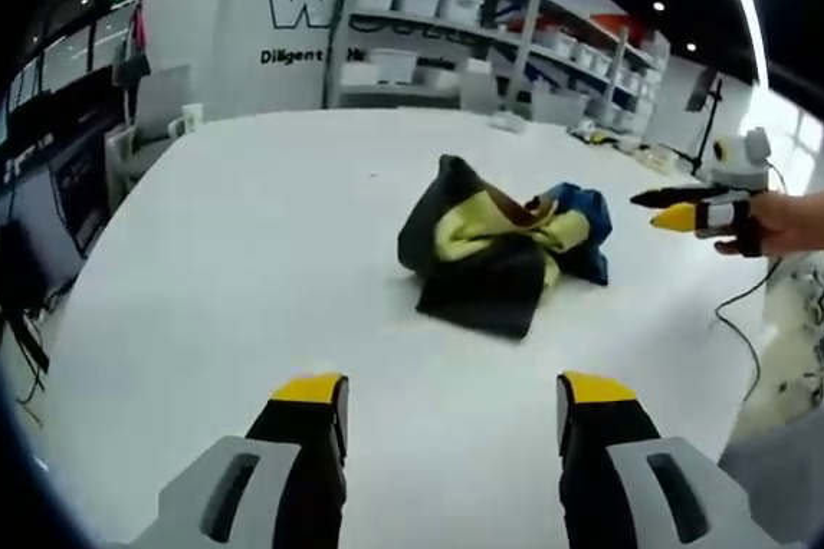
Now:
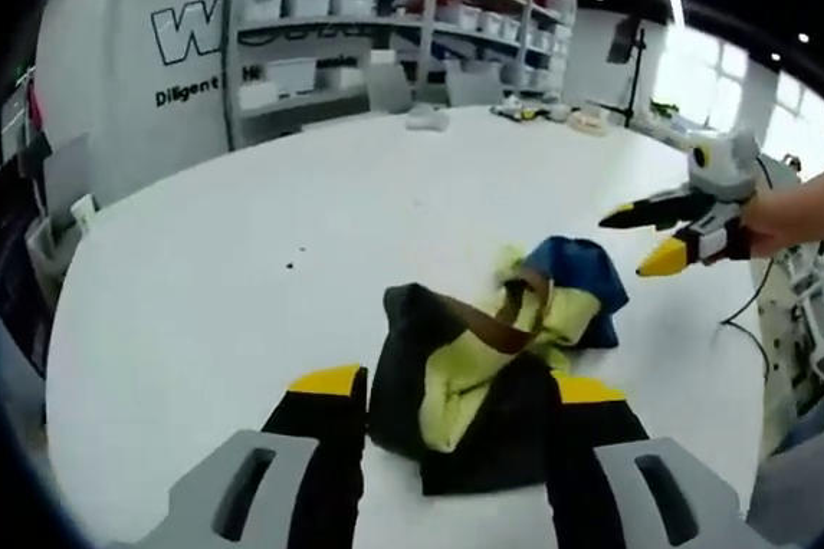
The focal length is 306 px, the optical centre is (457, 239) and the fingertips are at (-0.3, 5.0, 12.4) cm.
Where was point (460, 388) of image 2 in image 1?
[470, 235]
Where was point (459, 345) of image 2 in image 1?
[477, 198]
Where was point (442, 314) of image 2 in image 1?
[472, 176]
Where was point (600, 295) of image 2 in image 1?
[590, 219]
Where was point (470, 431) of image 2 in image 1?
[470, 260]
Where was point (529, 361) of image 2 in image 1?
[526, 241]
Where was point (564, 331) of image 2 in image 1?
[558, 237]
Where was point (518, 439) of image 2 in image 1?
[504, 297]
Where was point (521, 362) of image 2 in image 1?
[519, 239]
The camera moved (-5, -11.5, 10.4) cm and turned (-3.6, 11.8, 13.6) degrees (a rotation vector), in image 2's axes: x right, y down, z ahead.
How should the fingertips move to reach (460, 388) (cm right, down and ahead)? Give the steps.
In image 1: (470, 235)
Lens distortion: too large to triangulate
Depth ≈ 18.1 cm
Right of the camera ≈ 0.2 cm
Down from the camera ≈ 9.7 cm
Offset = (right, down, depth) - fingertips = (0.2, 9.7, 18.1) - (-0.3, 5.0, 12.4) = (0.5, 4.7, 5.7) cm
Would the fingertips close on that exact spot? no
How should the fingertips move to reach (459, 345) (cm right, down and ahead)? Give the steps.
In image 1: (477, 198)
Lens distortion: small
Without the rotation = (477, 198) rotated by (3.6, -11.8, -13.6) degrees = (401, 182)
Parallax in y = 182 - 345 = -163 px
Pixels from centre = 182 - 239 = -57 px
Depth = (focal length * move down - pixels from centre * move ahead) / parallax = (306 * (-11.5) - (-57) * 10.4) / (-163) = (-3519 - (-592.8)) / (-163) = -2926.2 / (-163) = 18.0 cm
Right of the camera ≈ 0.1 cm
Down from the camera ≈ 6.6 cm
Offset = (right, down, depth) - fingertips = (0.1, 6.6, 18.0) - (-0.3, 5.0, 12.4) = (0.4, 1.6, 5.6) cm
Would the fingertips close on that exact spot? no
